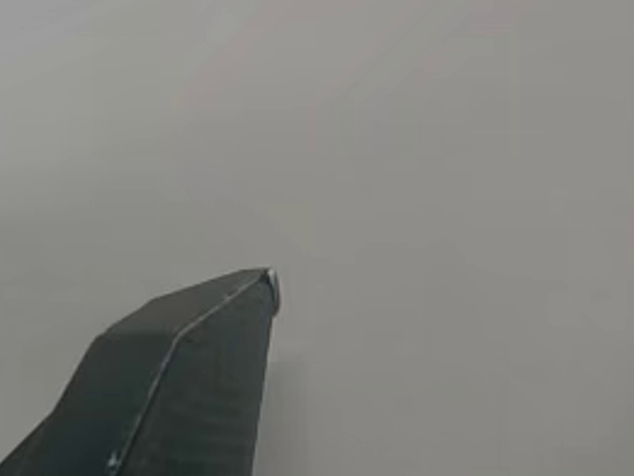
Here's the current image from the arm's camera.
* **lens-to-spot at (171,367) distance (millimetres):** 75
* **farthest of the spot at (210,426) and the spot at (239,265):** spot at (239,265)
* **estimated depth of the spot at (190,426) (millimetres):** 78
